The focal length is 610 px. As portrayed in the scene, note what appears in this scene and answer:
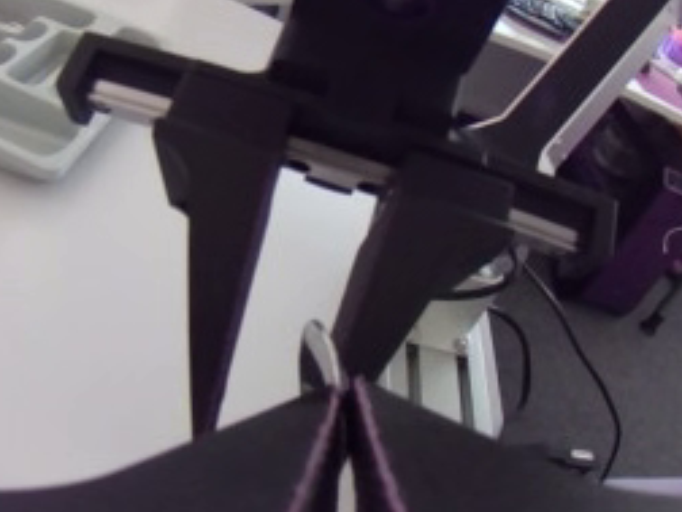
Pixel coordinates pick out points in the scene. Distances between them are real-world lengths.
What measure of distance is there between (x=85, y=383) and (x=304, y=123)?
0.297m

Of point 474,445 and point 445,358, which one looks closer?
point 474,445

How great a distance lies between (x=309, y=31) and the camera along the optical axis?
0.144 metres

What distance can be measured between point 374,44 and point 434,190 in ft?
0.127

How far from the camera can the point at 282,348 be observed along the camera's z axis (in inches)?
17.70

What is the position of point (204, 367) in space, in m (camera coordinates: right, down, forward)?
(-0.032, 0.026, 0.139)

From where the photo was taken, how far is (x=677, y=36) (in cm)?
174.6

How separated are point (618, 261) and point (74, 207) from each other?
1.570 meters

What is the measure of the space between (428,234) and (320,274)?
1.247 feet

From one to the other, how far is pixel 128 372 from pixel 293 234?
0.208 meters

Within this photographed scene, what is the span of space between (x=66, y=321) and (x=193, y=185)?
0.313 m

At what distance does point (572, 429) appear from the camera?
57.51 inches

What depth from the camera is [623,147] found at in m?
1.685

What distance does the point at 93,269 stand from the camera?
0.440 metres

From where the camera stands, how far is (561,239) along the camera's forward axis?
16.8 centimetres

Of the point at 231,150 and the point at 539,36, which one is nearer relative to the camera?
the point at 231,150

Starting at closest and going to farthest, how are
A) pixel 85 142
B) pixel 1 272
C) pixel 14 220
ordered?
pixel 1 272 < pixel 14 220 < pixel 85 142

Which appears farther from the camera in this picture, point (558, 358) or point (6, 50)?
point (558, 358)

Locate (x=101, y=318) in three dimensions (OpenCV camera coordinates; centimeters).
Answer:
(-17.0, 4.5, 41.3)

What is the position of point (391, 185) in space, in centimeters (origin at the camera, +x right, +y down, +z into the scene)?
(1.3, -1.8, 15.4)

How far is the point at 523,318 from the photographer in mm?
1687

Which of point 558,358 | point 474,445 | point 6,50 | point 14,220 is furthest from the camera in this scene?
point 558,358

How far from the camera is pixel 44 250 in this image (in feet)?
1.430
